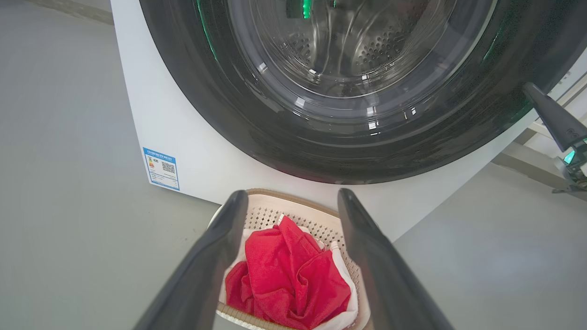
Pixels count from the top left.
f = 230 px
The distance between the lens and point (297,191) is 0.483 m.
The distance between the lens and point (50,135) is 0.591 m.
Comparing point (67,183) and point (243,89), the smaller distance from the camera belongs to point (243,89).
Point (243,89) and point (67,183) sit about 0.531 m from each other.
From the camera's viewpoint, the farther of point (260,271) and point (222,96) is point (260,271).
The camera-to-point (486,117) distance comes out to 0.278 m.
